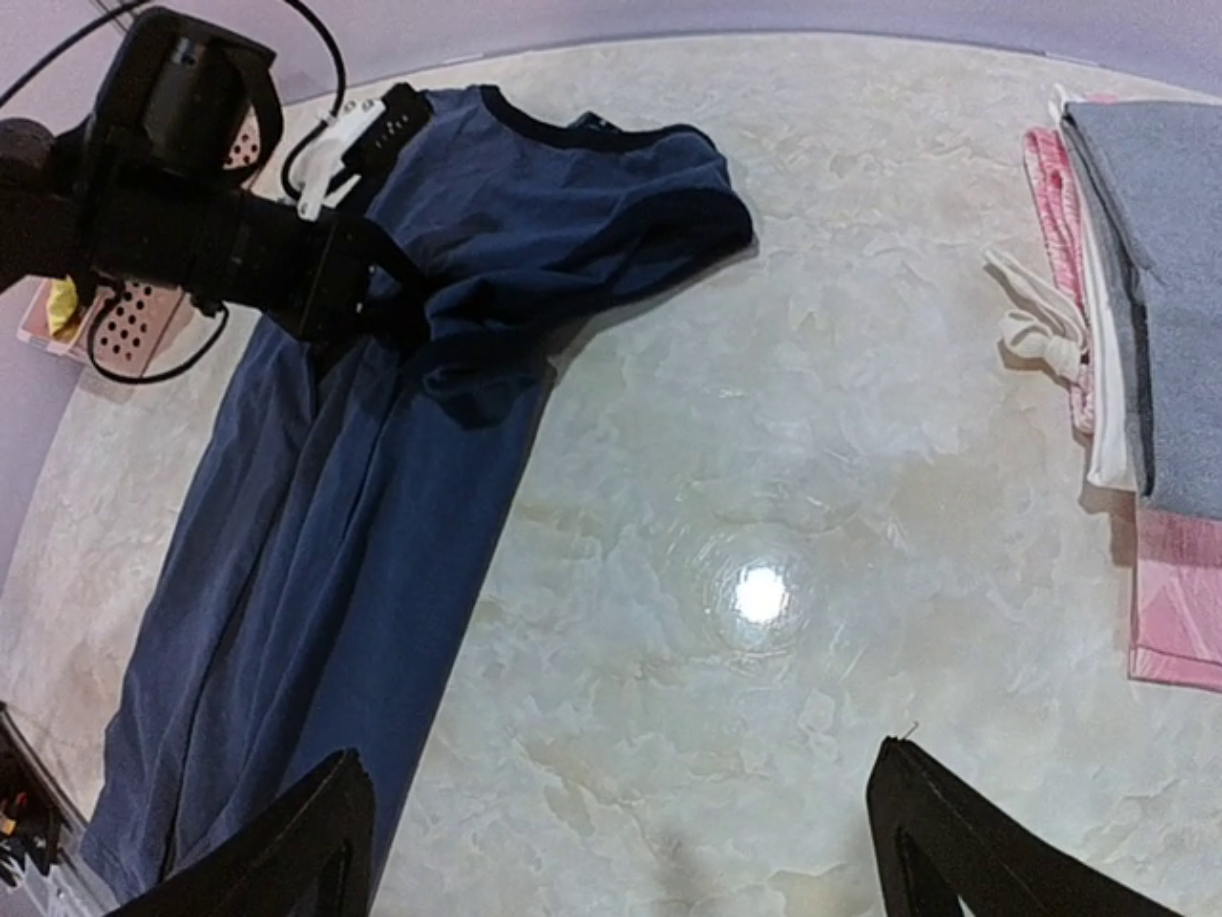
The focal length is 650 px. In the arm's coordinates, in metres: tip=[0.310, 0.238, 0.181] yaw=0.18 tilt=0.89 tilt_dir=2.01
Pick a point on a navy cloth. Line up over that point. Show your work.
Navy cloth: at (350, 495)
Where the gripper would land: (748, 750)
Error right in the picture: about -0.202 m
Error up in the picture: about 0.130 m
Picture right, in the arm's axes = (cos(yaw), sin(yaw)) = (cos(0.18), sin(0.18)) = (0.984, 0.179)
Picture up, in the arm's axes = (-sin(yaw), cos(yaw)) = (-0.179, 0.984)
Move = error right * picture right + error up * picture up = -0.202 * (0.984, 0.179) + 0.130 * (-0.179, 0.984) = (-0.222, 0.092) m
Goal = tip + move = (0.310, 0.238) + (-0.222, 0.092) = (0.088, 0.330) m
Distance to move = sqrt((-0.222)^2 + 0.092^2) = 0.240 m
Lined up before moving (within 0.02 m)? 0.240 >= 0.02, so no
